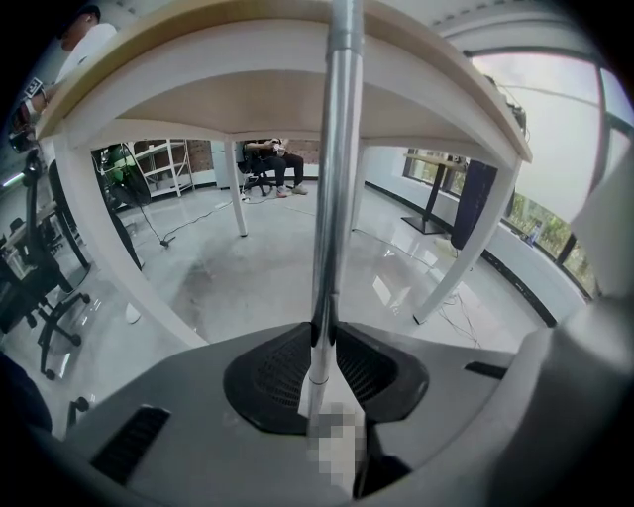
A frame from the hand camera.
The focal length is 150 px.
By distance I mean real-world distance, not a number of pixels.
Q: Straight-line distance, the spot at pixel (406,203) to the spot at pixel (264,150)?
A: roughly 2.22 meters
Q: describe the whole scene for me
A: Fisheye view from low down, looking under a white-legged table in a bright room with a shiny pale floor. A shiny metal pole runs up the middle, with grey and black parts in the foreground. Someone is seated at the back, another person is at the upper left, and there are windows on the right and office chairs on the left.
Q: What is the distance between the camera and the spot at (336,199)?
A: roughly 0.08 meters
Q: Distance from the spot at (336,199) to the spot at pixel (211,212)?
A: roughly 1.84 meters
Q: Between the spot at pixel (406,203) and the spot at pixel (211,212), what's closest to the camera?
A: the spot at pixel (211,212)
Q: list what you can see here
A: tables, metal pole, office chairs, two people, white shelf rack, windows, cables on the floor
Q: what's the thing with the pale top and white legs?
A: a table
